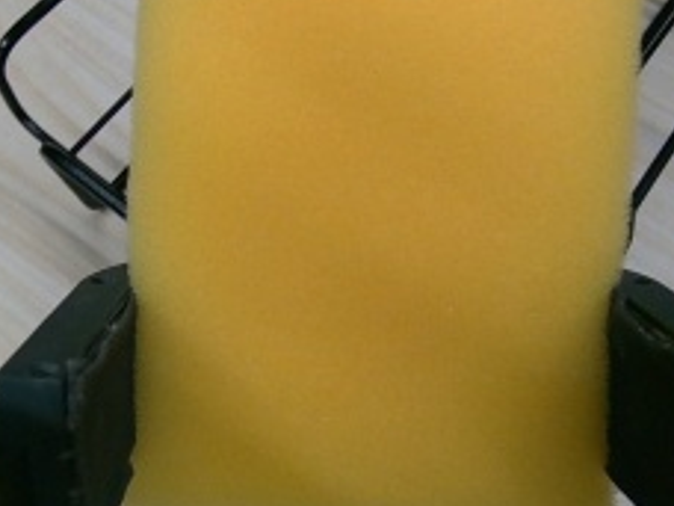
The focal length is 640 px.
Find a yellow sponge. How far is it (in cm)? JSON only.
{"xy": [385, 78], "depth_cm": 8.7}
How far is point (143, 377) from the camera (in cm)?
9.2
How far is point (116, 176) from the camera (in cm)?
20.7
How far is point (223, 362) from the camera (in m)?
0.09
